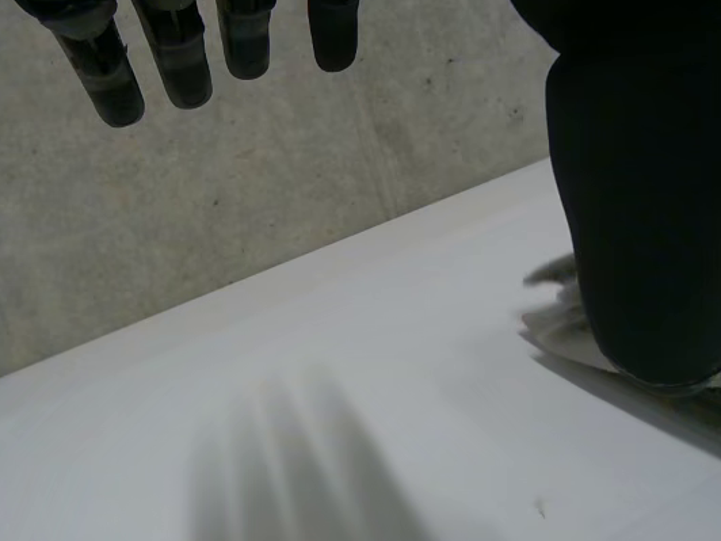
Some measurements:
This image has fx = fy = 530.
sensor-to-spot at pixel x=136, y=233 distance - 62.3 cm
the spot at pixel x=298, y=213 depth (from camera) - 67.4 cm
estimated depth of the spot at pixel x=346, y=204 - 69.0 cm
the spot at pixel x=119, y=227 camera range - 61.6 cm
